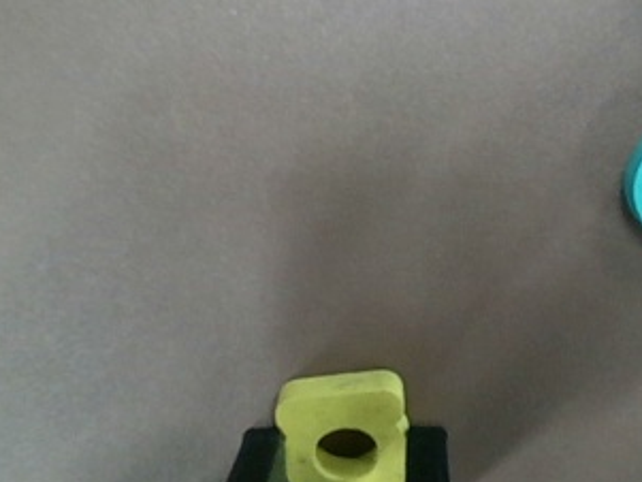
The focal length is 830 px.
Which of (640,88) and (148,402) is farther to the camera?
(148,402)

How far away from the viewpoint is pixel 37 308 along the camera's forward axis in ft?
0.540

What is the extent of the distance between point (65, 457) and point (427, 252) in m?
0.082

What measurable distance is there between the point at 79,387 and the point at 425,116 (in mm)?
85

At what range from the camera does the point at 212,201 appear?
15.6cm

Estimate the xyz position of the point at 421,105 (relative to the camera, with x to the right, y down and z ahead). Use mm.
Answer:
(18, -25, 148)

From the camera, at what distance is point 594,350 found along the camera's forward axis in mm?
157

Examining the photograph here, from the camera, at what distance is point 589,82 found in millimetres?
144

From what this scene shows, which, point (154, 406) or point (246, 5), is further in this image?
point (154, 406)

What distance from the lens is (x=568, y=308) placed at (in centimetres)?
15.5

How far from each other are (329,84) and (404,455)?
0.070m

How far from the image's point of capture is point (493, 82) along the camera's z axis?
0.146 metres

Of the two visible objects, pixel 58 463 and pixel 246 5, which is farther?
pixel 58 463

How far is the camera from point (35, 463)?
0.567 feet

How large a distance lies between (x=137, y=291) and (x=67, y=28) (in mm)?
50

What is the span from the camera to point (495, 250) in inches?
6.04

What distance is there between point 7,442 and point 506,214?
0.352ft

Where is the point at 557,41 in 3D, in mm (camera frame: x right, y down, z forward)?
(42, -36, 143)

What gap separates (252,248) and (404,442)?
0.046 meters

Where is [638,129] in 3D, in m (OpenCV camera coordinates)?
(0.058, -0.020, 0.145)

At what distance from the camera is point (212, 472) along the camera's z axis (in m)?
0.170
